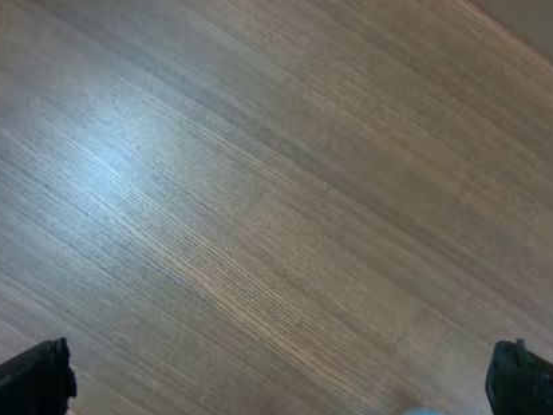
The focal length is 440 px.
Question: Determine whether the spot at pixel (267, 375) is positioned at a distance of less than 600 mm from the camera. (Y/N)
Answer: Y.

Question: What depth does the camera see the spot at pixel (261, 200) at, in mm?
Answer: 370 mm.

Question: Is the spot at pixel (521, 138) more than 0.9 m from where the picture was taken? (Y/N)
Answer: N.

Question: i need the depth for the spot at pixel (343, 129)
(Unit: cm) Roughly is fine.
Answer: 39 cm.

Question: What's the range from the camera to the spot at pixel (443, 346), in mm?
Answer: 361 mm.

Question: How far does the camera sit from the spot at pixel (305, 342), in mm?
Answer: 348 mm.

